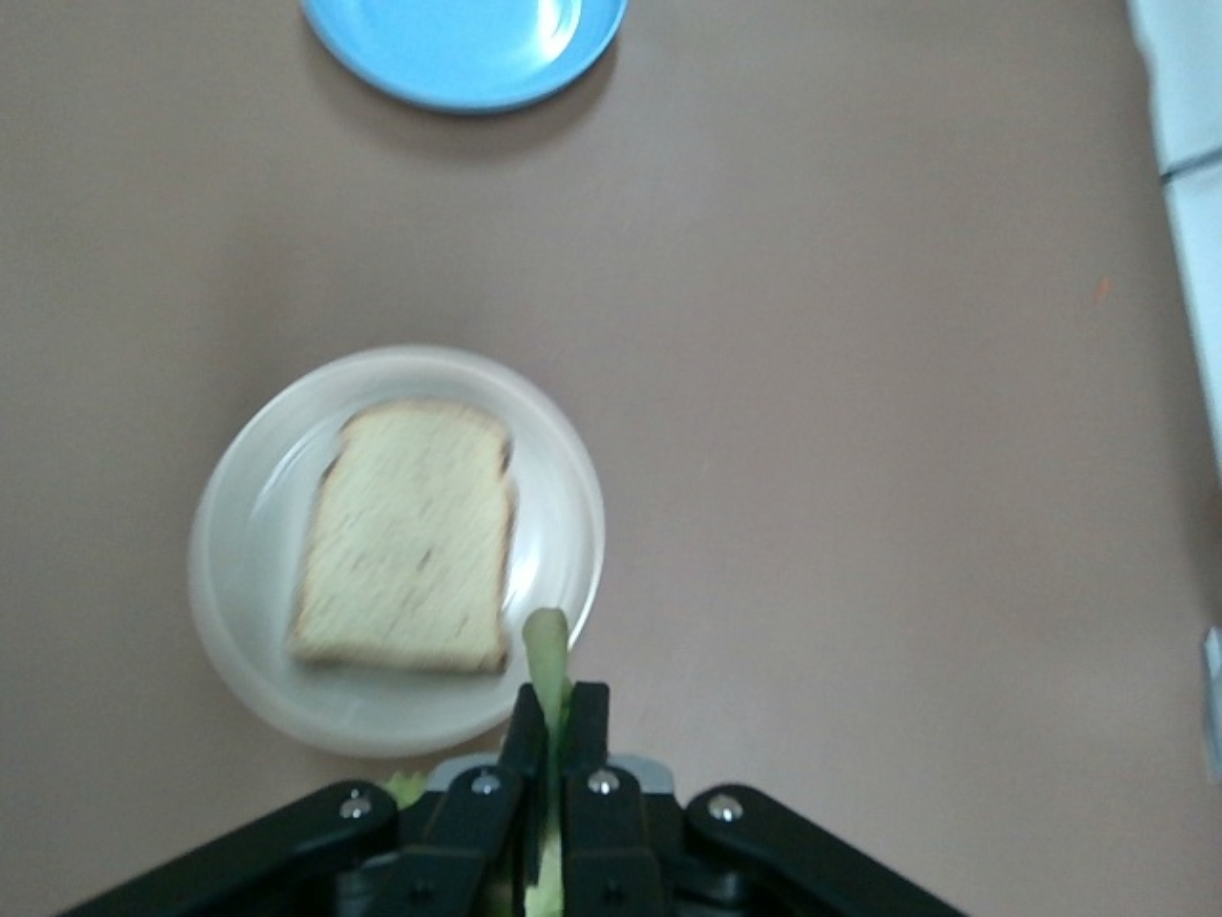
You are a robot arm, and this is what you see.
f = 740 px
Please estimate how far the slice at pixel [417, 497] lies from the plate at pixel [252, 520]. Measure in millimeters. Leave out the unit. 83
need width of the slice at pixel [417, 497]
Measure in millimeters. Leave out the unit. 98
